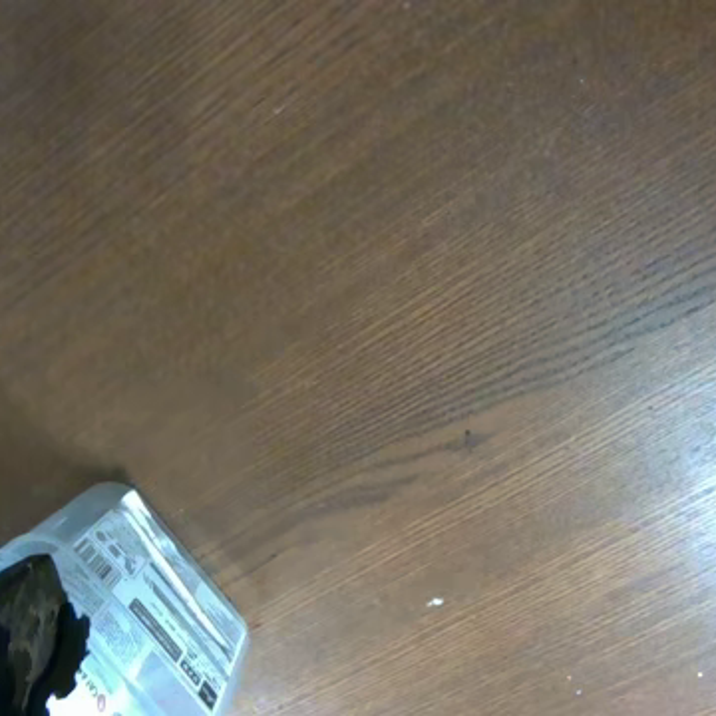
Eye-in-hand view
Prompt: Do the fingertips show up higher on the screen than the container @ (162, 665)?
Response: Yes.

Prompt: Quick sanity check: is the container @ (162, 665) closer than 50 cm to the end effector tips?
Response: Yes.

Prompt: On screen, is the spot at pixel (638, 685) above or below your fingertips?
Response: Below.

